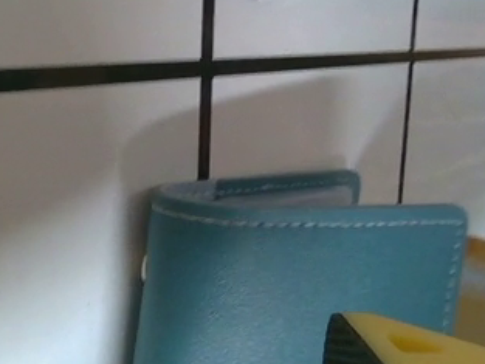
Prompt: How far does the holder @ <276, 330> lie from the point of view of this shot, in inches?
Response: 4.9 in

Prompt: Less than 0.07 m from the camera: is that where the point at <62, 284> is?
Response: no

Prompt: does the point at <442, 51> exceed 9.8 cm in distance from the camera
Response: yes

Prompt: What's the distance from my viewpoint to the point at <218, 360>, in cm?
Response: 11.9 cm

